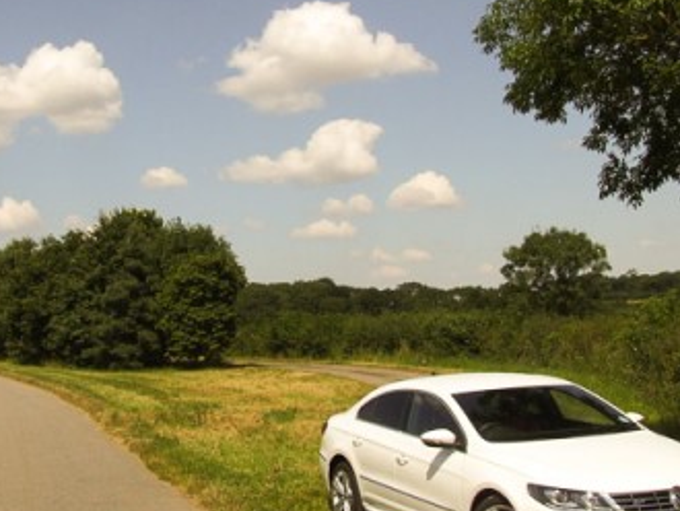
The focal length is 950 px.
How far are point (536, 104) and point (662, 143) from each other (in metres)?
1.58

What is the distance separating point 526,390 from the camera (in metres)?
9.15

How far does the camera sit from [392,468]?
359 inches

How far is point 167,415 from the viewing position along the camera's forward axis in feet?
76.0

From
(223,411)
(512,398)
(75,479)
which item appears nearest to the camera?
(512,398)

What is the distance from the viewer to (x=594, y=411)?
9.21 meters

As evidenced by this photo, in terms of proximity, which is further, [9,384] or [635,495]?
[9,384]

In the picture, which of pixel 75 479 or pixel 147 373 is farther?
pixel 147 373

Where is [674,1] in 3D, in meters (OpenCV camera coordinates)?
(3.12, -2.39, 9.18)

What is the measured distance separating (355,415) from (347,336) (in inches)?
2076

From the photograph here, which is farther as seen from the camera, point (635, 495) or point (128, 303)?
point (128, 303)

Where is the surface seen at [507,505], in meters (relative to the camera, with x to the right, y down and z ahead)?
(1.29, 1.94, 7.59)

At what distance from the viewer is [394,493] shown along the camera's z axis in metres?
9.05

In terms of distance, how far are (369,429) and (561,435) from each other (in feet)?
6.93

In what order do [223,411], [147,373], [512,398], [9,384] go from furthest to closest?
[147,373], [9,384], [223,411], [512,398]

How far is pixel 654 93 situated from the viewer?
10911 mm

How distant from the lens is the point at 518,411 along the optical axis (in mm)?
8877

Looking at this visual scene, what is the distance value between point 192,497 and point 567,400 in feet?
16.9

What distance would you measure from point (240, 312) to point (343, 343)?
29.9 ft

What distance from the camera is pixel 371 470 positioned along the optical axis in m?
9.45

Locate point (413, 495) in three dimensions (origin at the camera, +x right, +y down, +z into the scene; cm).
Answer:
(65, 217, 875)

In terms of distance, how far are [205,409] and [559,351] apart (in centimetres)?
1943

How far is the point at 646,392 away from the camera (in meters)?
23.0
